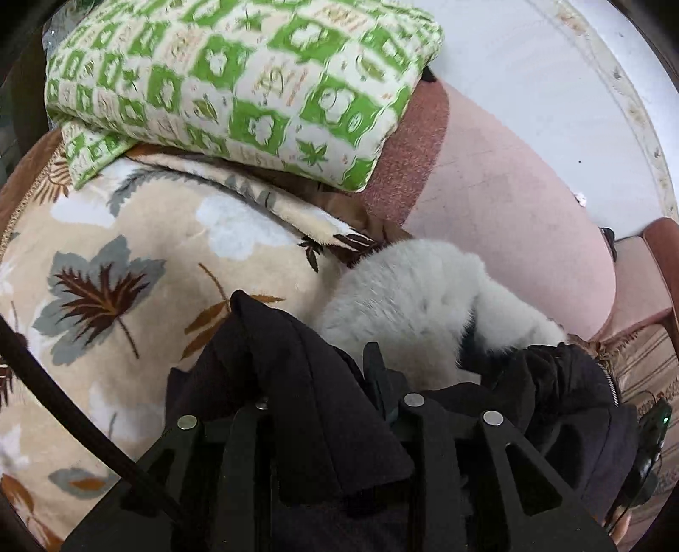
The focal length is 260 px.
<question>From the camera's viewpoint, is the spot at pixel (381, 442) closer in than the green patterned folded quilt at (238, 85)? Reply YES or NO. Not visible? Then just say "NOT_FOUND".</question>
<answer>YES</answer>
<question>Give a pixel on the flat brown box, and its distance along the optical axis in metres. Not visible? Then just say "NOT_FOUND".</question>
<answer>NOT_FOUND</answer>
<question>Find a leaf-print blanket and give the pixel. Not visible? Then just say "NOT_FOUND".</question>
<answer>(127, 263)</answer>
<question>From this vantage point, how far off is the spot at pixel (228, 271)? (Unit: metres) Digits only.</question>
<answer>0.229</answer>
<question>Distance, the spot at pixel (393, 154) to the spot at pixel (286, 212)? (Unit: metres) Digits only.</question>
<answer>0.135</answer>
